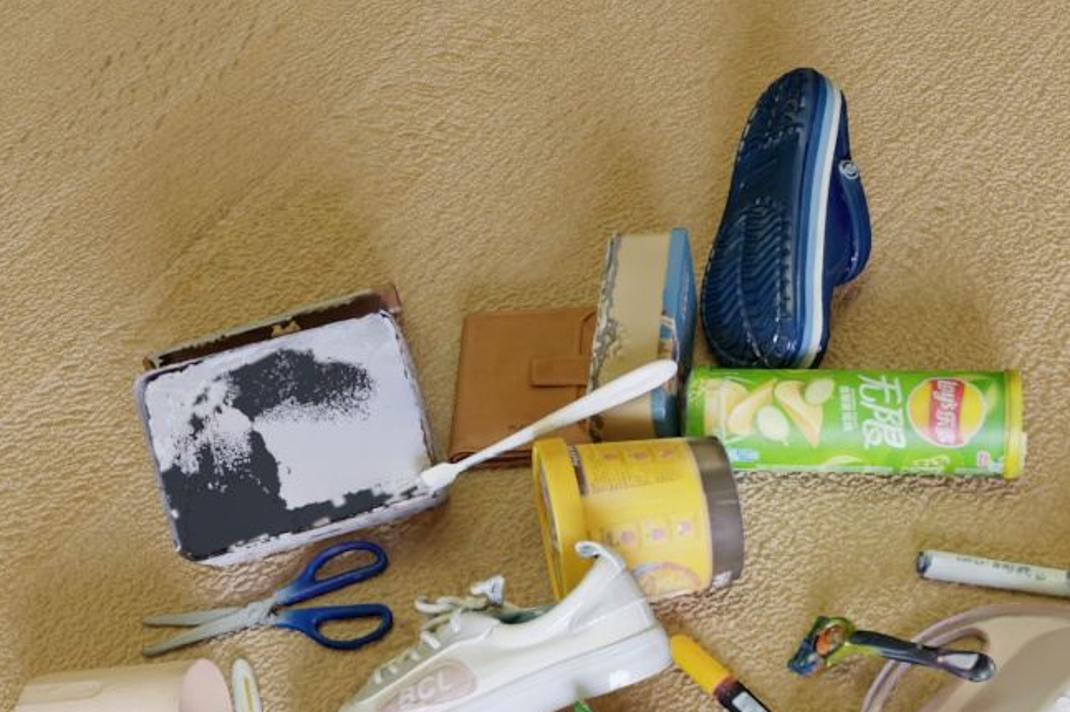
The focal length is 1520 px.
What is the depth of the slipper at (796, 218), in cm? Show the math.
Edges: (824, 75), (744, 368)
Physical size across the view ≈ 21.9 cm
Size in the image = √((824 - 744)² + (368 - 75)²) = 304 px
Distance from the camera = focal length × physical size / size in the image = 1520 × 21.9 / 304 = 109.5 cm
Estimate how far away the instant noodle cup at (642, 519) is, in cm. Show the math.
Edges: (539, 521), (743, 523)
Physical size across the view ≈ 12.7 cm
Size in the image = √((743 - 539)² + (523 - 521)²) = 204 px
Distance from the camera = focal length × physical size / size in the image = 1520 × 12.7 / 204 = 94.6 cm
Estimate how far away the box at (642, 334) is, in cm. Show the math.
Edges: (651, 233), (632, 440)
Physical size across the view ≈ 14.3 cm
Size in the image = √((651 - 632)² + (440 - 233)²) = 208 px
Distance from the camera = focal length × physical size / size in the image = 1520 × 14.3 / 208 = 104.5 cm
